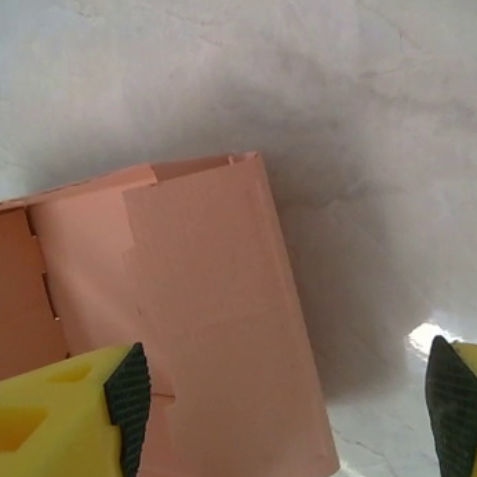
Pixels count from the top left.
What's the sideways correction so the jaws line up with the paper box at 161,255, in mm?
left 34mm

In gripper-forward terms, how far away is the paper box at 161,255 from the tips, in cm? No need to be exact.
6cm

